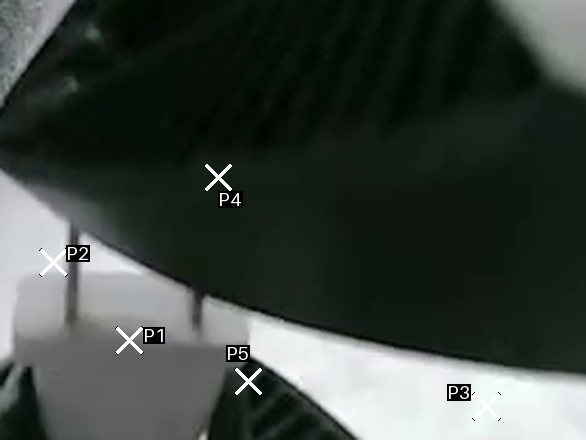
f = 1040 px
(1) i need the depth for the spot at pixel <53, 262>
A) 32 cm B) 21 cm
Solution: A)
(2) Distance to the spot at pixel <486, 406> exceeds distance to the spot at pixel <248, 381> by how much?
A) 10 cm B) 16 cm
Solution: B)
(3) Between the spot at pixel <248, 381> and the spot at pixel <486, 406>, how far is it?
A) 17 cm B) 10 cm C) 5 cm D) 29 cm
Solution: A)
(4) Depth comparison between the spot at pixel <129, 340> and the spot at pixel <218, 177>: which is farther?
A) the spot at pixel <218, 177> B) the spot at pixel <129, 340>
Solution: B)
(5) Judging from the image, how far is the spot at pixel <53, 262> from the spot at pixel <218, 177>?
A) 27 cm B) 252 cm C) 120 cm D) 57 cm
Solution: A)
